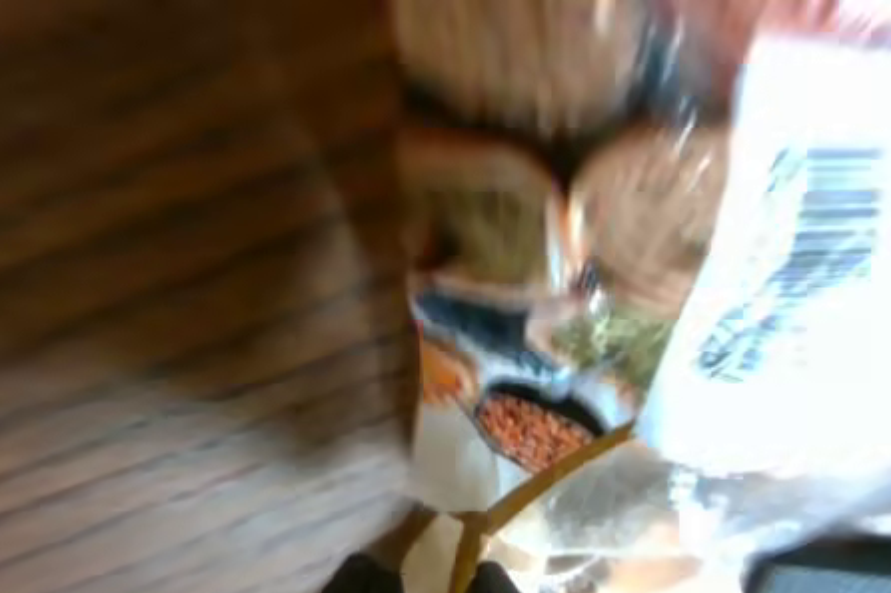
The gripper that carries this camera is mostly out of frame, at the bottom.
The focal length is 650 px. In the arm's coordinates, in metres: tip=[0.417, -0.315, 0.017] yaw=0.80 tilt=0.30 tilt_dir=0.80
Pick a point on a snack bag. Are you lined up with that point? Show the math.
Snack bag: pixel (586, 280)
Where the gripper would land: (387, 509)
Gap right in the image ~ 0.023 m
Gap up in the image ~ 0.046 m
Image right, in the arm's axes = (cos(yaw), sin(yaw)) = (cos(0.80), sin(0.80)) = (0.697, 0.717)
Image up, in the arm's axes = (-sin(yaw), cos(yaw)) = (-0.717, 0.697)
Move = gap right * image right + gap up * image up = 0.023 * (0.697, 0.717) + 0.046 * (-0.717, 0.697) = (-0.017, 0.049) m
Goal = tip + move = (0.417, -0.315) + (-0.017, 0.049) = (0.400, -0.266) m
Distance to move = sqrt((-0.017)**2 + 0.049**2) = 0.052 m
Lined up (within 0.02 m)? 0.052 >= 0.02, so no
